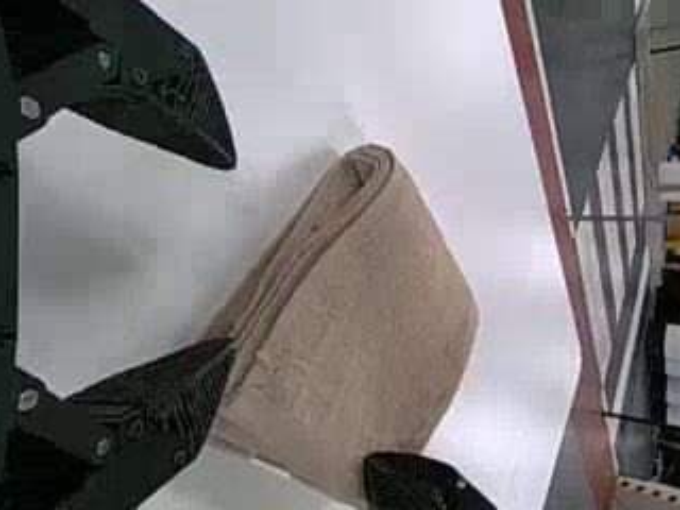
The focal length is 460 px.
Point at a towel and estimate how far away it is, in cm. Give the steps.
Pixel: (349, 315)
Edge pixels: (261, 460), (436, 227)
Size in pixels = sqrt((436 - 261)**2 + (460 - 227)**2) = 291 px
Actual size ~ 18.3 cm
Distance from the camera = focal length * actual size / size in pixels = 460 * 18.3 / 291 = 28.9 cm
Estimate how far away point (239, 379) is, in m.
0.214
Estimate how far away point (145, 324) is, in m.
0.210
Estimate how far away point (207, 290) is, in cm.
23.5
